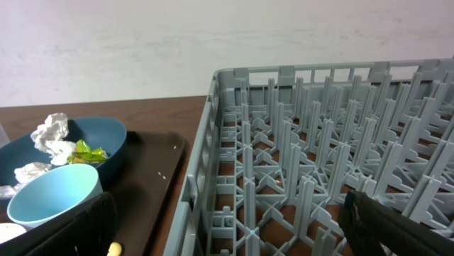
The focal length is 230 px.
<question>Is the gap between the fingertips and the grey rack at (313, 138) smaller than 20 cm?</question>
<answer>no</answer>
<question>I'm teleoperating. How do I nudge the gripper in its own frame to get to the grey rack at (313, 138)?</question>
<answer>right 13.8 cm, down 9.6 cm and forward 25.4 cm</answer>
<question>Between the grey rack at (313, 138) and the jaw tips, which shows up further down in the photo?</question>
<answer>the jaw tips</answer>
